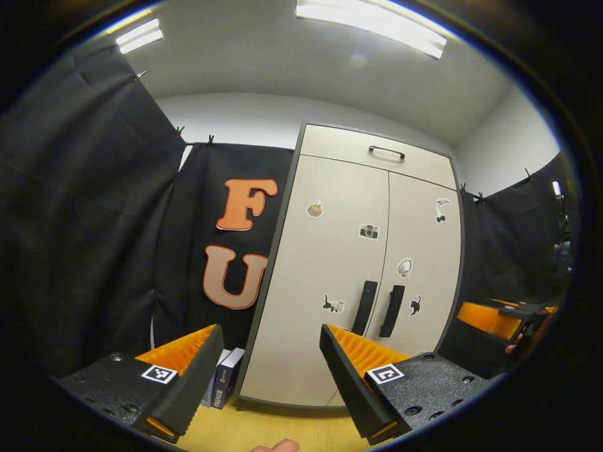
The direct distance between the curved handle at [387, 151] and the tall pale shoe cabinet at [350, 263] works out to 41.5 centimetres.
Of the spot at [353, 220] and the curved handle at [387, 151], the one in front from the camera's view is the spot at [353, 220].
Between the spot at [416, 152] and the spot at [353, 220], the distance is 39.1 centimetres.
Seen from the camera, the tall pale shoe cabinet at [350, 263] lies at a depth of 45.0 centimetres.
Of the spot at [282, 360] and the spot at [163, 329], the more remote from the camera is the spot at [163, 329].
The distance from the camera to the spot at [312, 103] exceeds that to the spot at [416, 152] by 134.8 centimetres.
